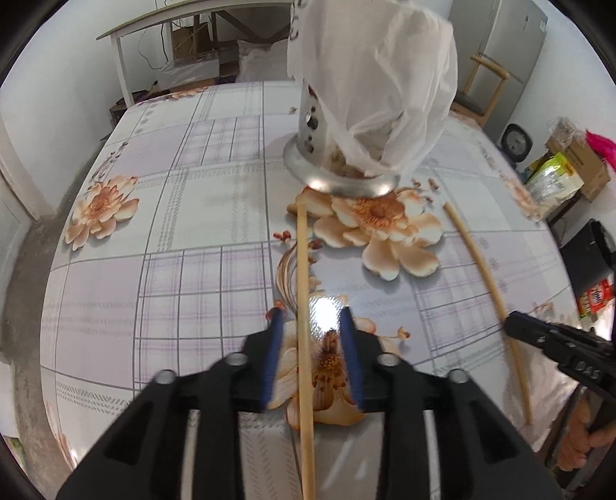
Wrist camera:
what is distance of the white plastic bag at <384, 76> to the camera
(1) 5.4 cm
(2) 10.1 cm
2
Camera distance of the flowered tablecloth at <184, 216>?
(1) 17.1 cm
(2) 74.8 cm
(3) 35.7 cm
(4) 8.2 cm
1
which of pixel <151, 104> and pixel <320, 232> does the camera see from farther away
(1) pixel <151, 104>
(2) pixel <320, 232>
1
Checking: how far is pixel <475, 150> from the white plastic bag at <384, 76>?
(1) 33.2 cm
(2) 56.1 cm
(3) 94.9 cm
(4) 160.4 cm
1
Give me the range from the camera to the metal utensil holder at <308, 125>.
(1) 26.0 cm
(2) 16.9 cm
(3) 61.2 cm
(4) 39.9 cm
2
